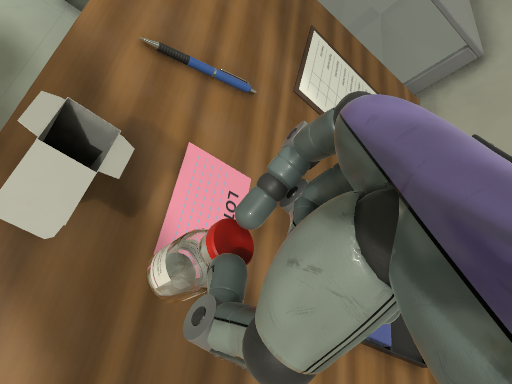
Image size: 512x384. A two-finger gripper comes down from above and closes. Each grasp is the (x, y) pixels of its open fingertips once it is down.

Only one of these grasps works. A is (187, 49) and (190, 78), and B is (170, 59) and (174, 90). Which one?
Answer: A

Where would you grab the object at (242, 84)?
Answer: [[202, 59], [202, 81]]

